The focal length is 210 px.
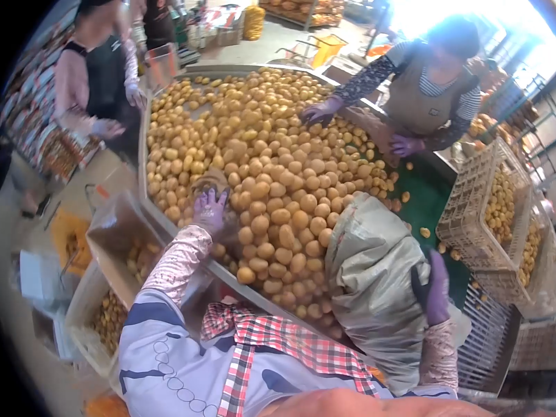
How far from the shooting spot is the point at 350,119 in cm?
83.4

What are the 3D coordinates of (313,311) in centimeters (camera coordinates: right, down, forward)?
(8.9, 27.6, 52.3)

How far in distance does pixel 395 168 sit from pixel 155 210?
3.021 feet

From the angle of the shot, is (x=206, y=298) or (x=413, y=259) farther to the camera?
(x=206, y=298)

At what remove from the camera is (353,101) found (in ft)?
2.827

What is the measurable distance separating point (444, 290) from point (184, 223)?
68.4 centimetres

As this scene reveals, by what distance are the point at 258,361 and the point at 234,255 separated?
0.372 meters

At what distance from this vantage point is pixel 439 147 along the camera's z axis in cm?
71.7

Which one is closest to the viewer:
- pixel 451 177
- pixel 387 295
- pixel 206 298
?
pixel 387 295

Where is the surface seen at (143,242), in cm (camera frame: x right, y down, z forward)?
(-60.1, 14.2, 79.7)

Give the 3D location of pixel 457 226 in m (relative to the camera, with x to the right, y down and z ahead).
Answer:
(0.665, 0.065, 0.586)

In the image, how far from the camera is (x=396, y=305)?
1.248 ft

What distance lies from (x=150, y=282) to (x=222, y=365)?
0.218 metres

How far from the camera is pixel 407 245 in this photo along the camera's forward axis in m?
0.491

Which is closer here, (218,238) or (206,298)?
(218,238)

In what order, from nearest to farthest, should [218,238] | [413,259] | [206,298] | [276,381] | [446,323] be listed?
[276,381]
[446,323]
[413,259]
[218,238]
[206,298]

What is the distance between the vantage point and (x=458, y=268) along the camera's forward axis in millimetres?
653

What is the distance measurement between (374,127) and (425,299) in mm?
779

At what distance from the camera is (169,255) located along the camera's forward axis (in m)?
0.381

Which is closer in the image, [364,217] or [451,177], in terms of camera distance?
[364,217]

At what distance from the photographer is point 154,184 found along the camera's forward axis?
599mm

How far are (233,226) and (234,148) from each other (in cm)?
28.5

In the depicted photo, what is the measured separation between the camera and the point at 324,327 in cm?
50.2
